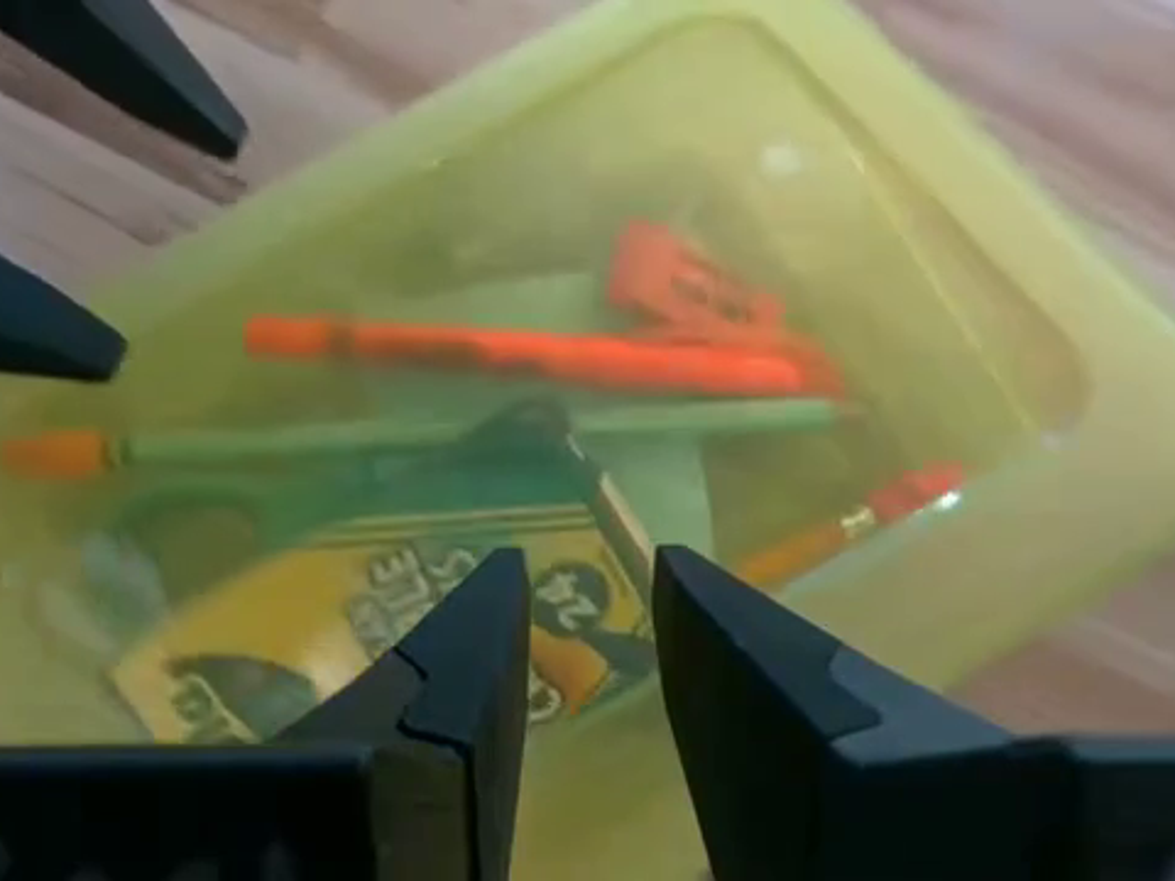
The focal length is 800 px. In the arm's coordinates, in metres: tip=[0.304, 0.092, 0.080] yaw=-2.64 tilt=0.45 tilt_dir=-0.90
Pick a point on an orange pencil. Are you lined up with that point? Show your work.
Orange pencil: pixel (512, 356)
Going straight down, the gripper lands at: (596, 546)
Offset right in the picture ≈ -0.021 m
Offset up in the picture ≈ 0.049 m
Picture right, in the arm's axes = (cos(yaw), sin(yaw)) = (cos(-2.64), sin(-2.64)) = (-0.877, -0.481)
Picture up, in the arm's axes = (-sin(yaw), cos(yaw)) = (0.481, -0.877)
Move = offset right × picture right + offset up × picture up = -0.021 × (-0.877, -0.481) + 0.049 × (0.481, -0.877) = (0.042, -0.033) m
Target = tip + move = (0.304, 0.092) + (0.042, -0.033) = (0.346, 0.059) m
Distance to move = √(0.042² + (-0.033)²) = 0.053 m
Lined up (within 0.02 m)? 0.053 ≥ 0.02, so no
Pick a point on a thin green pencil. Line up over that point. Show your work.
Thin green pencil: pixel (466, 441)
Going straight down, the gripper lands at: (596, 546)
Offset right in the picture ≈ -0.033 m
Offset up in the picture ≈ 0.027 m
Picture right, in the arm's axes = (cos(yaw), sin(yaw)) = (cos(-2.64), sin(-2.64)) = (-0.877, -0.481)
Picture up, in the arm's axes = (-sin(yaw), cos(yaw)) = (0.481, -0.877)
Move = offset right × picture right + offset up × picture up = -0.033 × (-0.877, -0.481) + 0.027 × (0.481, -0.877) = (0.042, -0.008) m
Target = tip + move = (0.304, 0.092) + (0.042, -0.008) = (0.346, 0.084) m
Distance to move = √(0.042² + (-0.008)²) = 0.043 m
Lined up before moving (within 0.02 m)? 0.043 ≥ 0.02, so no
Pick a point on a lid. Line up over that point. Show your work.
Lid: pixel (586, 600)
Going straight down, the gripper lands at: (596, 546)
Offset right in the picture ≈ -0.003 m
Offset up in the picture ≈ -0.013 m
Picture right, in the arm's axes = (cos(yaw), sin(yaw)) = (cos(-2.64), sin(-2.64)) = (-0.877, -0.481)
Picture up, in the arm's axes = (-sin(yaw), cos(yaw)) = (0.481, -0.877)
Move = offset right × picture right + offset up × picture up = -0.003 × (-0.877, -0.481) + (-0.013) × (0.481, -0.877) = (-0.004, 0.013) m
Target = tip + move = (0.304, 0.092) + (-0.004, 0.013) = (0.300, 0.105) m
Distance to move = √((-0.004)² + 0.013²) = 0.014 m
Lined up before moving (within 0.02 m)? 0.014 < 0.02, so yes
